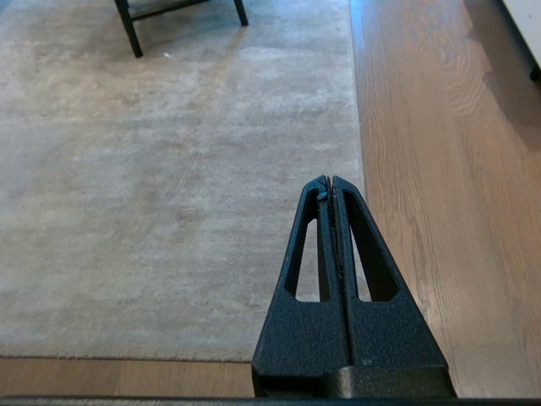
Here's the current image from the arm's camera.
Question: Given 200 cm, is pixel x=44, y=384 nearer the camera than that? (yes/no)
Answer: yes

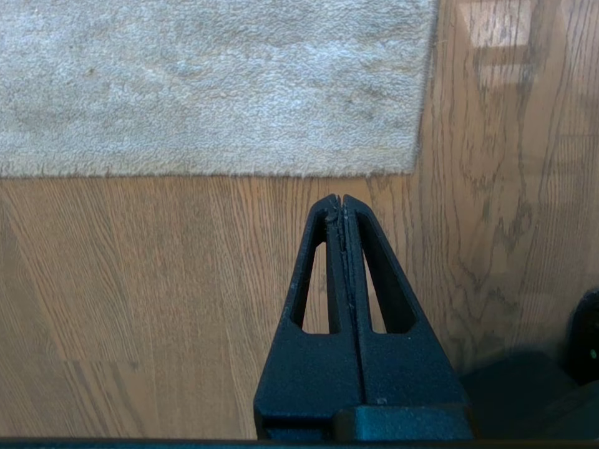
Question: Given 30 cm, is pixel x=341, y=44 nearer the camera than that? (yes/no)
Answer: no

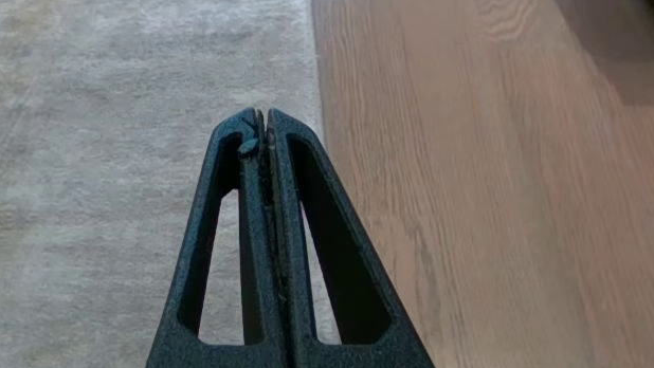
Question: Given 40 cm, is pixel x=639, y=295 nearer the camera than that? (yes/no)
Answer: no

